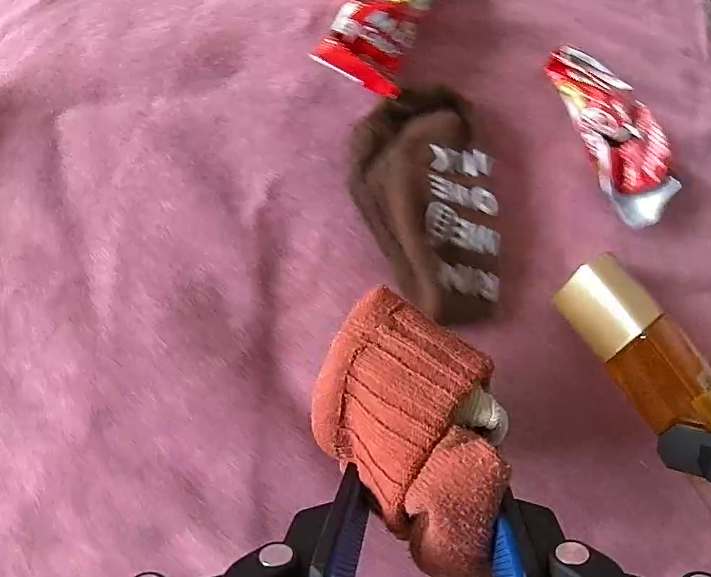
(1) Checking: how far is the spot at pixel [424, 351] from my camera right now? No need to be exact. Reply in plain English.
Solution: 10 centimetres, roughly.
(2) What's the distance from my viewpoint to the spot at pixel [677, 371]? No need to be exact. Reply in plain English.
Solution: Maybe 13 centimetres.
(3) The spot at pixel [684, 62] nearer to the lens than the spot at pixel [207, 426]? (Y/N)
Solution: N
